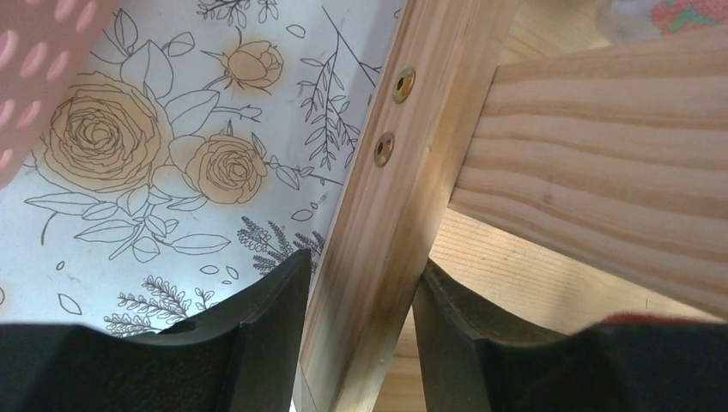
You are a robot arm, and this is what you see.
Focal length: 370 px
Please give distance of the wooden rail @ (385, 189) from the surface at (239, 106). A rough figure will do. Answer: The Euclidean distance from the wooden rail @ (385, 189) to the surface at (239, 106) measures 64 mm.
What's the spatial distance between the surface at (596, 243) and the surface at (292, 71)? A rough figure will do. Answer: The surface at (292, 71) lies at a distance from the surface at (596, 243) of about 115 mm.
Compute the depth of the surface at (596, 243) in camera coordinates. A rough figure will do. Answer: The picture puts the surface at (596, 243) at a depth of 77 mm.
What is the true 3D distance from the surface at (566, 177) to the surface at (685, 203)? A rough figure will do. Answer: The distance from the surface at (566, 177) to the surface at (685, 203) is 24 mm.
Please compute the straight-line distance between the surface at (459, 253) and the surface at (569, 389). A rough figure will do. Answer: The segment joining the surface at (459, 253) and the surface at (569, 389) has a length of 145 mm.
